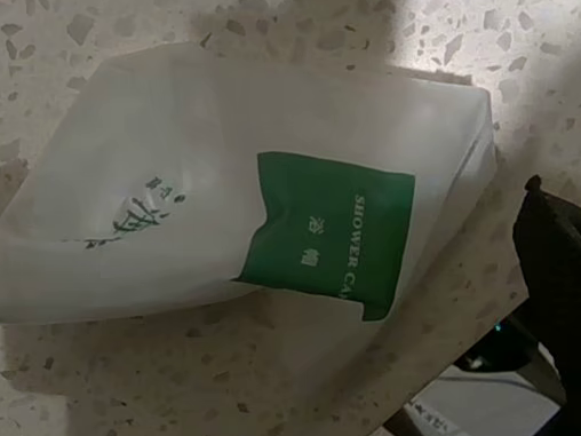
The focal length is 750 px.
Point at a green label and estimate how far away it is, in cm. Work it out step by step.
Position in the image: (327, 243)
Endpoints: (314, 293), (339, 161)
Apparent size = √((339 − 314)² + (293 − 161)²) = 134 px
Real size ≈ 2.1 cm
Distance = focal length × real size ÷ apparent size = 750 × 2.1 ÷ 134 = 11.8 cm
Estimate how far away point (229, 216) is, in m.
0.118
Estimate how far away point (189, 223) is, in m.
0.121
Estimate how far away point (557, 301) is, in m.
0.117
